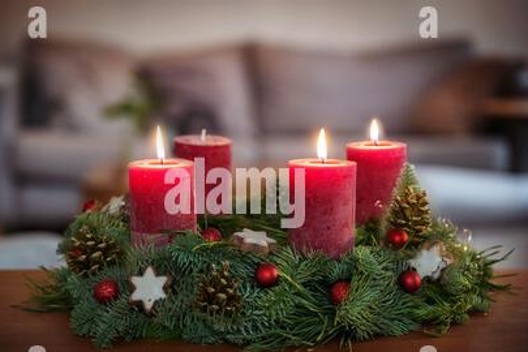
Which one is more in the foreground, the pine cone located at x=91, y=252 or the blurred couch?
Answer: Looking at the pine cone located at x=91, y=252 and the blurred couch, the camera sits closer to the pine cone.
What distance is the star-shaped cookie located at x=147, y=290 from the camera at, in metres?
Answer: The range from the camera to the star-shaped cookie located at x=147, y=290 is 1.38 meters.
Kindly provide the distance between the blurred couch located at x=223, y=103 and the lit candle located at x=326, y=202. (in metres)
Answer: The blurred couch located at x=223, y=103 and the lit candle located at x=326, y=202 sit about 3.26 meters from each other.
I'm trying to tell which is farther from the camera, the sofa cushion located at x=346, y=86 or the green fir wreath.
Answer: Given the sofa cushion located at x=346, y=86 and the green fir wreath, the farther one from the lens is the sofa cushion.
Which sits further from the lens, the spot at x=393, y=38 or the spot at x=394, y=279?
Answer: Seen from the camera, of the spot at x=394, y=279 and the spot at x=393, y=38 the further one is the spot at x=393, y=38.
